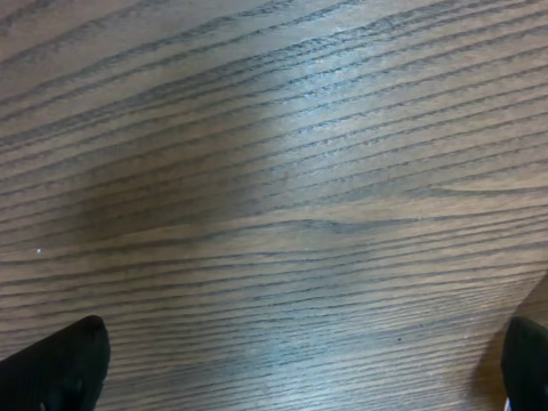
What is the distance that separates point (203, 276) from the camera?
180mm

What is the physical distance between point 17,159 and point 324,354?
16.9 cm

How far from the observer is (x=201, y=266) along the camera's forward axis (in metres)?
0.18

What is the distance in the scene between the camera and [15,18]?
15.2cm

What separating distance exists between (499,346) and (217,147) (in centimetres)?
18.7

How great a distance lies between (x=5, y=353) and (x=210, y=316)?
9.7 centimetres

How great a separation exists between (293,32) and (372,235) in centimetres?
10.0

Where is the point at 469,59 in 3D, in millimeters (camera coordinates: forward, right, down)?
(163, 90, -67)

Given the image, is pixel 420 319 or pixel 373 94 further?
pixel 420 319

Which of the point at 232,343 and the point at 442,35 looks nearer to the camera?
the point at 442,35

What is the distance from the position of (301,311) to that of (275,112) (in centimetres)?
9.8

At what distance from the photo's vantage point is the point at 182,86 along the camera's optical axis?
160 mm

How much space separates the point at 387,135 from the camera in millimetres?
169

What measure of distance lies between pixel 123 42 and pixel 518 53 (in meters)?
0.17

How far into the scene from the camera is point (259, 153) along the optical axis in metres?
0.17

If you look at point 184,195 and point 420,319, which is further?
point 420,319

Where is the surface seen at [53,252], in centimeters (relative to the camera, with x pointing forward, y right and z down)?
(17.3, -9.9, 2.1)

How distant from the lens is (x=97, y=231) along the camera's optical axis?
0.17 m

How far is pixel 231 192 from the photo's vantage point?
171mm

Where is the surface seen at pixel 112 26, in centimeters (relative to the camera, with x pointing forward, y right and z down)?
(15.4, -6.5, -7.2)

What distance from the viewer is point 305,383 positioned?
0.644 ft
